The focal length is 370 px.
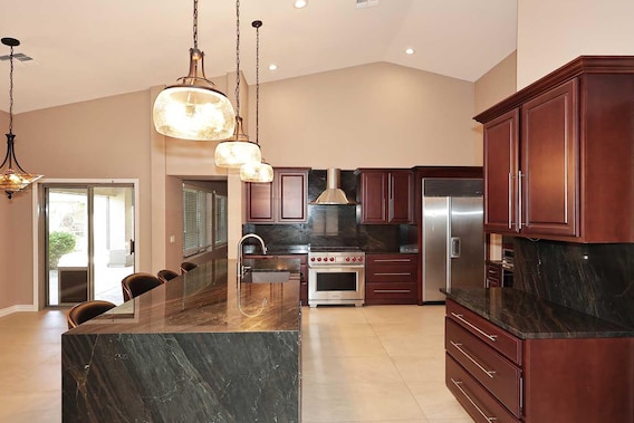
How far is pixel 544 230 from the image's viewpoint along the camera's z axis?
7.26 ft

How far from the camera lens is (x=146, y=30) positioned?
4.09 meters

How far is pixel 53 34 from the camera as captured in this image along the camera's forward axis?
3.80 metres

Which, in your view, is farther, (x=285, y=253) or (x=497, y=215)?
(x=285, y=253)

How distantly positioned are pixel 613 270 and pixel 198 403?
2.34m

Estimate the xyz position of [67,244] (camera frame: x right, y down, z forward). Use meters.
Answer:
(-3.96, 0.53, 5.87)

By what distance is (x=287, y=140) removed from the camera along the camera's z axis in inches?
255

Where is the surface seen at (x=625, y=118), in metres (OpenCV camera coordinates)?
(1.63, -0.49, 1.95)

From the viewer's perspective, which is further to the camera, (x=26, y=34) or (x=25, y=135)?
(x=25, y=135)

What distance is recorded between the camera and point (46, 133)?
5735mm

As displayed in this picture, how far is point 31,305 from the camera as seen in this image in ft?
18.7

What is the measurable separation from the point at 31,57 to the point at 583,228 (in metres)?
5.45

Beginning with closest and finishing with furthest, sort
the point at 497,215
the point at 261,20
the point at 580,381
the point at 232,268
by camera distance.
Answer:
the point at 580,381
the point at 497,215
the point at 232,268
the point at 261,20

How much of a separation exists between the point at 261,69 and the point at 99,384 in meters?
5.30

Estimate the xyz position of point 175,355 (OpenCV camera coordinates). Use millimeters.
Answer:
(-621, 633, 1615)

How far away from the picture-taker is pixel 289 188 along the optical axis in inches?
244

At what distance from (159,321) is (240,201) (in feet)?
13.7

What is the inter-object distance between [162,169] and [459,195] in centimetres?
476

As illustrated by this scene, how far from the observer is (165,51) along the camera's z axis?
465cm

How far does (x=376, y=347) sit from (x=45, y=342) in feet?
12.8

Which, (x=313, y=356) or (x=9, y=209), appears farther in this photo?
(x=9, y=209)

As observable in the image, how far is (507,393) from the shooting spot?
2081 mm

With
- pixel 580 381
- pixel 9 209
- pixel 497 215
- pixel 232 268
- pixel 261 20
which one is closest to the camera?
pixel 580 381
